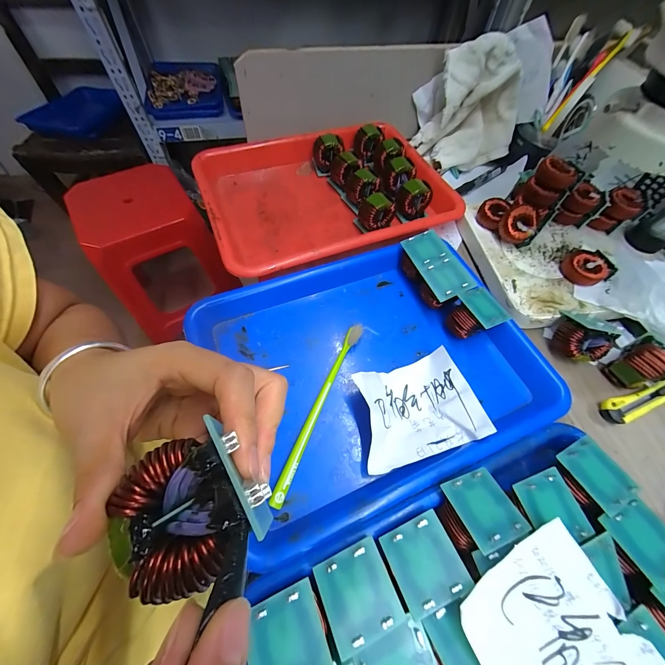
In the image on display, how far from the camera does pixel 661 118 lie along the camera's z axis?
0.22 meters

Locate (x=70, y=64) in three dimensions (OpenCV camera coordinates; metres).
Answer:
(-0.985, -1.010, 1.063)

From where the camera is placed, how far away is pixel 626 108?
225mm

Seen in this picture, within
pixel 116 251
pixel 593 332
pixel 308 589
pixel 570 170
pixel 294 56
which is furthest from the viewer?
pixel 116 251

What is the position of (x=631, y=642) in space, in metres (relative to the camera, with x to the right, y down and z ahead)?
(0.178, 0.185, 0.169)

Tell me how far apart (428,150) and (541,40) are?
0.18m

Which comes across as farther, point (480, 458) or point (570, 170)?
point (570, 170)

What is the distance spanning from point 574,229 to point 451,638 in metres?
0.49

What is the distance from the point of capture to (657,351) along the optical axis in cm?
28.8

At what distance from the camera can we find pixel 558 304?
0.34 metres

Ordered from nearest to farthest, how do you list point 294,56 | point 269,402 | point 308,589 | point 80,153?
1. point 269,402
2. point 308,589
3. point 294,56
4. point 80,153

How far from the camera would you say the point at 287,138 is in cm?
45.5

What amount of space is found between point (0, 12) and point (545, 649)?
2005mm

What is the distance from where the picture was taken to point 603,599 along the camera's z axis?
176mm

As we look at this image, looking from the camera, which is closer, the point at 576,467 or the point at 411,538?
the point at 411,538

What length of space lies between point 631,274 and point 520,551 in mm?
336

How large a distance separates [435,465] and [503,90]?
562 mm

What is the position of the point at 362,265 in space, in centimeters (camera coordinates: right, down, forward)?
(3.8, -8.5, 35.9)

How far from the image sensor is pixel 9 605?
0.13 m

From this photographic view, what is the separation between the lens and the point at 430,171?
1.426 feet

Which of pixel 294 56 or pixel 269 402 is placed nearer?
pixel 269 402

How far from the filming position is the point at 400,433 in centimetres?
26.3

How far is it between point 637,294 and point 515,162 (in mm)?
322
